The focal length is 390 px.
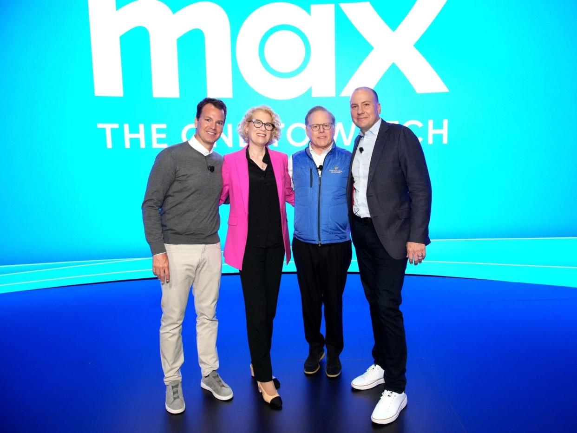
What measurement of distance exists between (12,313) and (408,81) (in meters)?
5.00

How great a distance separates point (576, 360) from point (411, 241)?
155 cm

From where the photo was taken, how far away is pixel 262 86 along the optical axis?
16.3 ft

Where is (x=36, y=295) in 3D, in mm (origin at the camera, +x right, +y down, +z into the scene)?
(-2701, 842, 4219)

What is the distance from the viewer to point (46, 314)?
361 cm

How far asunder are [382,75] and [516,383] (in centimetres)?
386

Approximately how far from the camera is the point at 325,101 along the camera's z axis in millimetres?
5008

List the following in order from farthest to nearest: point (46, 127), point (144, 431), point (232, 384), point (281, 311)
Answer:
point (46, 127)
point (281, 311)
point (232, 384)
point (144, 431)

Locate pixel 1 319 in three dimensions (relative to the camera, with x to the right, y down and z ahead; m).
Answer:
(-2.56, 0.92, 3.51)

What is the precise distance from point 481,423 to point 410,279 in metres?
2.70

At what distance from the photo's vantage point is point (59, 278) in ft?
15.4

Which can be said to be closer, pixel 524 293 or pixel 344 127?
pixel 524 293

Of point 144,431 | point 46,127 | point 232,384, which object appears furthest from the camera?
point 46,127

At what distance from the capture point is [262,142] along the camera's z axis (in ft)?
6.93

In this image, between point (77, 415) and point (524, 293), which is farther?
point (524, 293)

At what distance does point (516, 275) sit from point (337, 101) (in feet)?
9.63

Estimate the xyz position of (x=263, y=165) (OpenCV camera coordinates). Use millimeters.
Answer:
(-134, -274, 2127)

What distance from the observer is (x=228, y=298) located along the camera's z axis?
390 centimetres

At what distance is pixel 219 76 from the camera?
492 centimetres

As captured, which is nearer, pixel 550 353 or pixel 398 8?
pixel 550 353

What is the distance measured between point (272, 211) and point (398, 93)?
11.8ft

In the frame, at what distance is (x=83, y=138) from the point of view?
4.88 metres

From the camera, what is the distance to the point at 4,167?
478 cm
